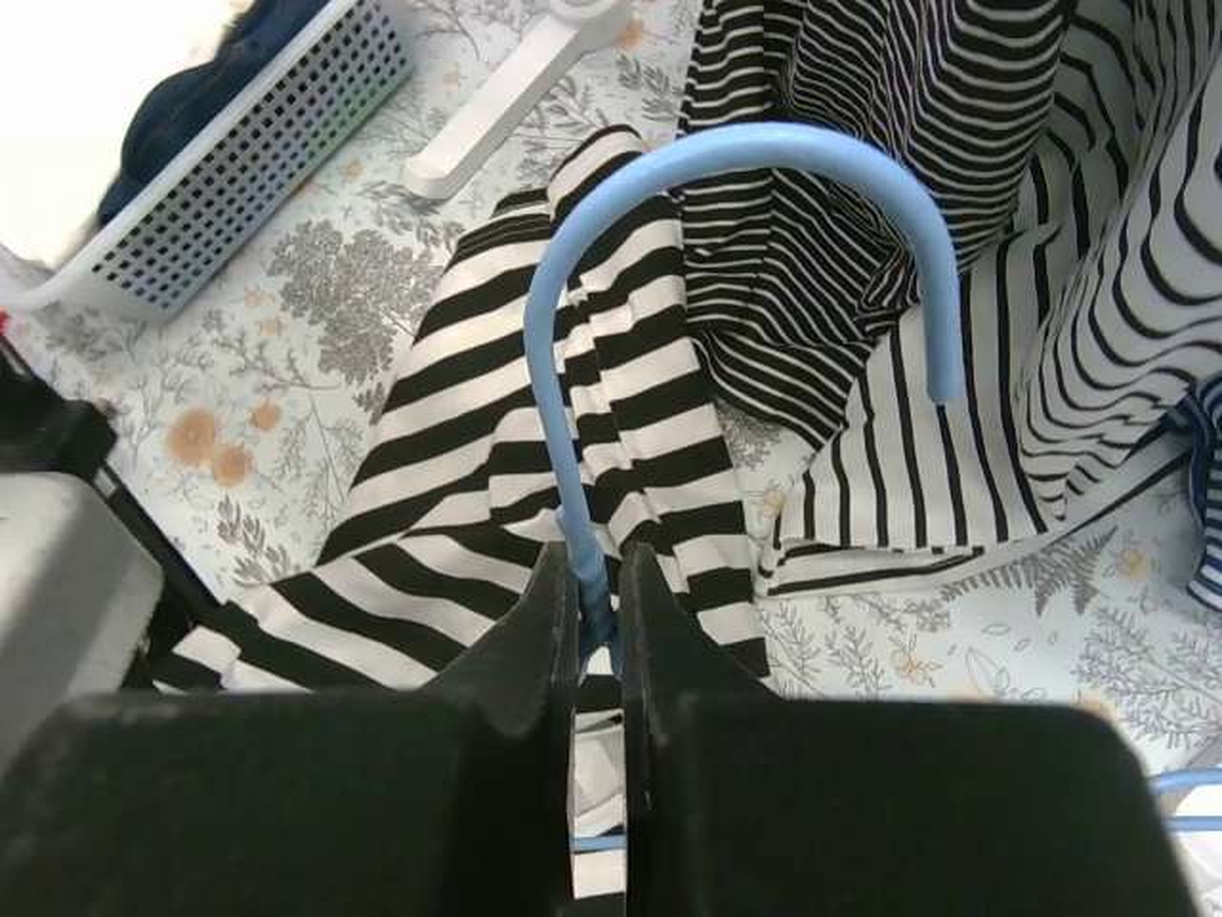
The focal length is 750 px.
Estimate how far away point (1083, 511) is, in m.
0.379
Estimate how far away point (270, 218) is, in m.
0.544
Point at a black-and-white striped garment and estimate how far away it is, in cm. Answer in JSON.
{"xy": [430, 553], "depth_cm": 39.1}
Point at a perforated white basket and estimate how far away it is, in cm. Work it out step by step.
Location: (149, 258)
Edges: (69, 302), (409, 33)
Size in the image = sqrt((409 - 69)**2 + (302 - 33)**2) = 434 px
True size ~ 28.3 cm
Distance = focal length * true size / size in the image = 750 * 28.3 / 434 = 48.9 cm
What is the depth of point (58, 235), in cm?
45.7
